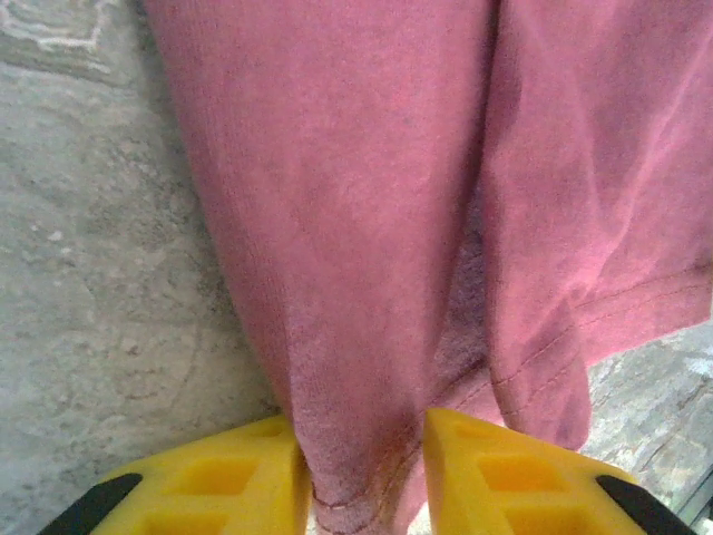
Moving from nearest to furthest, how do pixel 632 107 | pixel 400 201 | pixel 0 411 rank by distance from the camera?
1. pixel 0 411
2. pixel 400 201
3. pixel 632 107

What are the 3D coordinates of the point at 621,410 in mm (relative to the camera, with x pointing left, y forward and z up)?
(-109, 183, -60)

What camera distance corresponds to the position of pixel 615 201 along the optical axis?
0.369 ft

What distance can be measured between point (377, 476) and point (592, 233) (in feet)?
0.256

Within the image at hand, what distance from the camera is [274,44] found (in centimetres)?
6.7

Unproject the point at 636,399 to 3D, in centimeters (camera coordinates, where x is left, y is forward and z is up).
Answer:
(-12.0, 18.9, -5.8)

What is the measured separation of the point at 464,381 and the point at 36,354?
0.280 feet

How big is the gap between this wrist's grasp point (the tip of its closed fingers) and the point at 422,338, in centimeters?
2.3

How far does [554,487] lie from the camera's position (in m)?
0.063

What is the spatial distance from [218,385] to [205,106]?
0.047m

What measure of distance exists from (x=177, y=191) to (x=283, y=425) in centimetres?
4.5

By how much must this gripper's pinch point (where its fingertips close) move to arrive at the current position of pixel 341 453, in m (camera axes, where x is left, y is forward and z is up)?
(0.005, -0.010, 0.000)

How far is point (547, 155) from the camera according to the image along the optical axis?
0.096m

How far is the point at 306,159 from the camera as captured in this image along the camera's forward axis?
0.242ft

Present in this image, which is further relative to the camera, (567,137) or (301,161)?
(567,137)

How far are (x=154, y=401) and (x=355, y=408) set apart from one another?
36mm

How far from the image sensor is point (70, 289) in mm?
62

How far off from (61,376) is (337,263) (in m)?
0.046

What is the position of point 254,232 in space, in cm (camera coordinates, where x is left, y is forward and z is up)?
(1.7, 7.0, 0.6)

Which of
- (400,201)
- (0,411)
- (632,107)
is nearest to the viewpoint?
(0,411)

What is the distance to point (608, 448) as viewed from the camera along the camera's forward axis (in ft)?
0.605

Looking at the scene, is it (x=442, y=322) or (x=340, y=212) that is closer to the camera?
(x=340, y=212)

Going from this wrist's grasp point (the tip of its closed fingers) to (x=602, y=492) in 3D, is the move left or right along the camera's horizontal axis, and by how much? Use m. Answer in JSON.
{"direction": "right", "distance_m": 0.031}

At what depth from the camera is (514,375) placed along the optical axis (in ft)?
0.346

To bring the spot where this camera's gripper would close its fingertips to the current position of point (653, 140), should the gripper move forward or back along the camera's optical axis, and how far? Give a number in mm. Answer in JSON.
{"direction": "forward", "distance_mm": 20}

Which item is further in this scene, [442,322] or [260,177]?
[442,322]

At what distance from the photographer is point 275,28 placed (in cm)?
6.6
